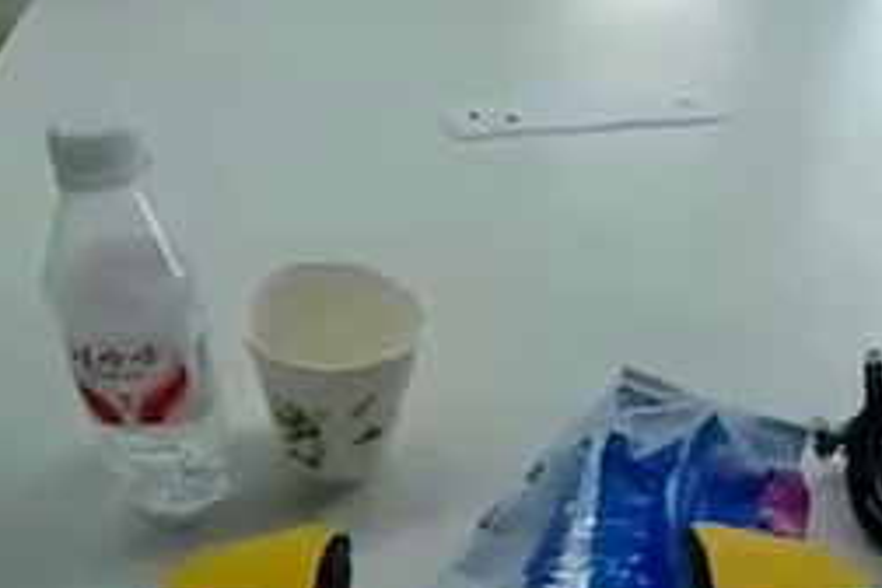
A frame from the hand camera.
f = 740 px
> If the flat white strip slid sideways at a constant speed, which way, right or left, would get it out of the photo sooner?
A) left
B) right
B
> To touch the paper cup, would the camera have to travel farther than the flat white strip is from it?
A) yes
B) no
B
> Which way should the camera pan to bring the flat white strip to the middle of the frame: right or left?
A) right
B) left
A
